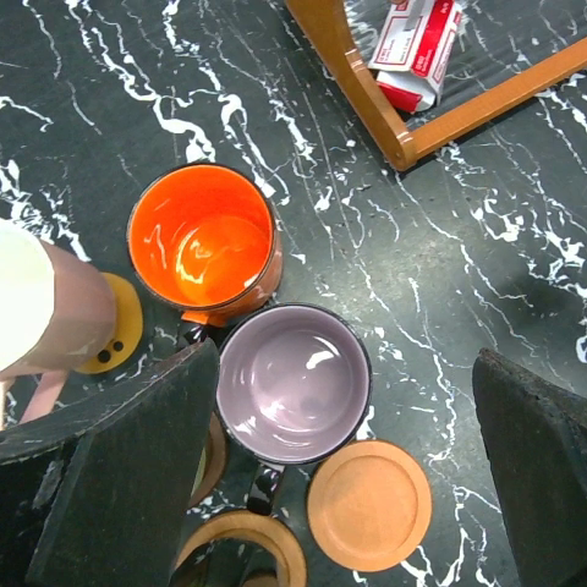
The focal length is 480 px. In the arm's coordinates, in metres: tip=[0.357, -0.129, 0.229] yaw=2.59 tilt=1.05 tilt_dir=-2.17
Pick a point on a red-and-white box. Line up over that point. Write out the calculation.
Red-and-white box: pixel (412, 51)
Spot straight below the gripper: (320, 371)
Offset right in the image ≈ 0.063 m
Offset up in the image ≈ 0.239 m
Image right, in the arm's axes = (cos(yaw), sin(yaw)) = (cos(2.59), sin(2.59)) = (-0.852, 0.524)
Image up, in the arm's axes = (-sin(yaw), cos(yaw)) = (-0.524, -0.852)
Move = offset right · image right + offset up · image up = 0.063 · (-0.852, 0.524) + 0.239 · (-0.524, -0.852) = (-0.179, -0.171) m
New position = tip + move = (0.357, -0.129) + (-0.179, -0.171) = (0.178, -0.300) m
Length of the move = √((-0.179)² + (-0.171)²) = 0.248 m
Lined up before moving (within 0.02 m)? 0.248 ≥ 0.02, so no
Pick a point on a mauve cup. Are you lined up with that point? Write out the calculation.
Mauve cup: pixel (292, 396)
Spot straight below the gripper: (320, 371)
Offset right in the image ≈ -0.020 m
Offset up in the image ≈ -0.018 m
Image right, in the arm's axes = (cos(yaw), sin(yaw)) = (cos(2.59), sin(2.59)) = (-0.852, 0.524)
Image up, in the arm's axes = (-sin(yaw), cos(yaw)) = (-0.524, -0.852)
Move = offset right · image right + offset up · image up = -0.020 · (-0.852, 0.524) + (-0.018) · (-0.524, -0.852) = (0.026, 0.005) m
New position = tip + move = (0.357, -0.129) + (0.026, 0.005) = (0.383, -0.124) m
Length of the move = √(0.026² + 0.005²) = 0.026 m
Lined up (within 0.02 m)? 0.026 ≥ 0.02, so no
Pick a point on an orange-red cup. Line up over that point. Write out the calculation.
Orange-red cup: pixel (206, 253)
Spot straight below the gripper: (320, 371)
Offset right in the image ≈ -0.087 m
Offset up in the image ≈ 0.086 m
Image right, in the arm's axes = (cos(yaw), sin(yaw)) = (cos(2.59), sin(2.59)) = (-0.852, 0.524)
Image up, in the arm's axes = (-sin(yaw), cos(yaw)) = (-0.524, -0.852)
Move = offset right · image right + offset up · image up = -0.087 · (-0.852, 0.524) + 0.086 · (-0.524, -0.852) = (0.029, -0.119) m
New position = tip + move = (0.357, -0.129) + (0.029, -0.119) = (0.386, -0.248) m
Length of the move = √(0.029² + (-0.119)²) = 0.122 m
Lined up before moving (within 0.02 m)? 0.122 ≥ 0.02, so no
